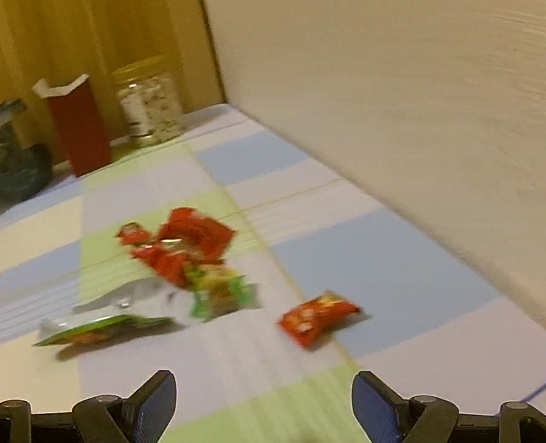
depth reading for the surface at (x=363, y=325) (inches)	10.5
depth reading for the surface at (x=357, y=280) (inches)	12.2
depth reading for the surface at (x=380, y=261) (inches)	12.7
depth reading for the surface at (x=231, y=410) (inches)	9.0
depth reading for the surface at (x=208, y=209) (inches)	17.6
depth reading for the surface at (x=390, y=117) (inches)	13.5
